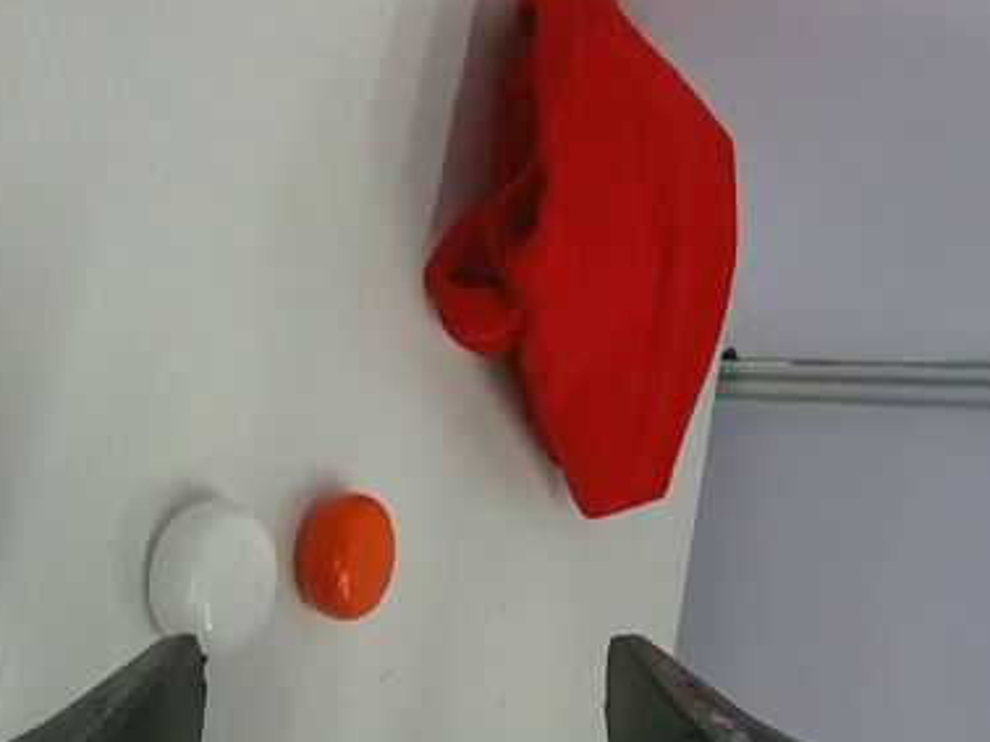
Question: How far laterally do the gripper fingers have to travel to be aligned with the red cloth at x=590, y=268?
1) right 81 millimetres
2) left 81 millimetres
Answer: 1)

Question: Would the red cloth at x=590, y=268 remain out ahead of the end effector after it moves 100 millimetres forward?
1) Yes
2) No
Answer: 1)

